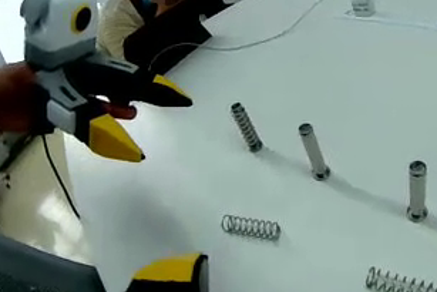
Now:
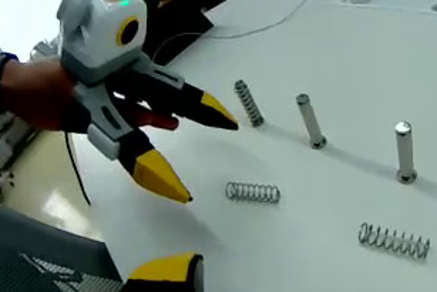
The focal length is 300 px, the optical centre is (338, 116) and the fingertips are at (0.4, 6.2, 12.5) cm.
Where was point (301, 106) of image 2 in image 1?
[303, 136]
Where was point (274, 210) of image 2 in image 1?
[273, 247]
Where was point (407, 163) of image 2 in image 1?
[419, 200]
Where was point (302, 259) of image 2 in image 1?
out of view
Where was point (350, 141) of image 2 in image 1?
[357, 173]
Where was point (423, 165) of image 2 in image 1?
[433, 203]
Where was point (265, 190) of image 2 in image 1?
[264, 225]
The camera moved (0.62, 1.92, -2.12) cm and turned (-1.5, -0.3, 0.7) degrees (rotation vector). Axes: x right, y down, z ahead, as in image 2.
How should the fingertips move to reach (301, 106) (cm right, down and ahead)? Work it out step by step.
Same point in image 1: (303, 136)
Lens distortion: small
Without the rotation = (303, 136) rotated by (1.5, 0.3, -0.7) degrees = (305, 129)
Shift in y = 129 - 106 = 23 px
Pixels from centre = 129 - 116 = 13 px
Depth = (focal length * move down - pixels from centre * move ahead) / shift = (300 * 1.92 - 13 * (-2.12)) / 23 = (576 - (-27.56)) / 23 = 603.56 / 23 = 26.2 cm
Right of the camera = (x - centre x) * depth / focal length = (301 - 338) * 26.2 / 300 = -3.2 cm
Down from the camera = (y - centre y) * depth / focal length = (106 - 116) * 26.2 / 300 = -0.9 cm
Offset = (right, down, depth) - fingertips = (-3.2, -0.9, 26.2) - (0.4, 6.2, 12.5) = (-3.6, -7.1, 13.7) cm
Would closing now pinch that exact spot? no
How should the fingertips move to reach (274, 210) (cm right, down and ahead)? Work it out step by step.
Same point in image 1: (273, 247)
Lens distortion: too large to triangulate
Estimated depth: about 24.5 cm
Right of the camera: about -5.6 cm
Down from the camera: about 8.0 cm
Offset = (right, down, depth) - fingertips = (-5.6, 8.0, 24.5) - (0.4, 6.2, 12.5) = (-6.0, 1.8, 12.0) cm
Would closing now pinch that exact spot? no
